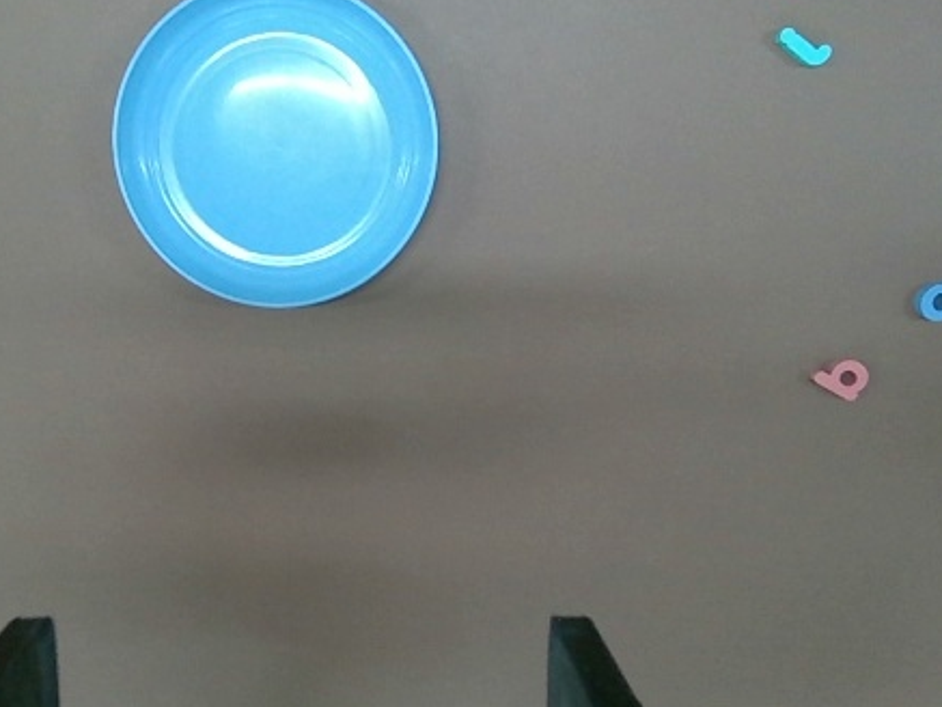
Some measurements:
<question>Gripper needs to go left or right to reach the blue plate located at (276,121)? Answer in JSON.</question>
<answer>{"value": "left"}</answer>
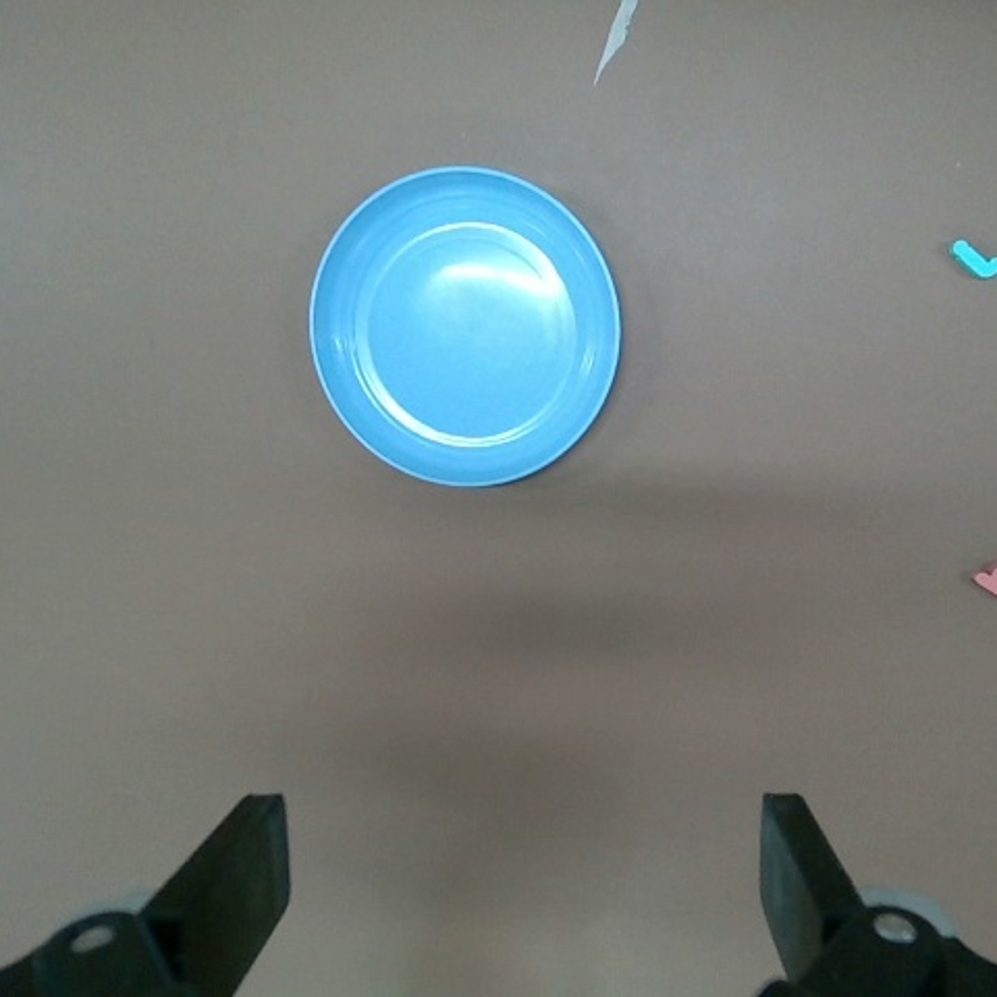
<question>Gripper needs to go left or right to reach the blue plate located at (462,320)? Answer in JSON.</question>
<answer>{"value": "left"}</answer>
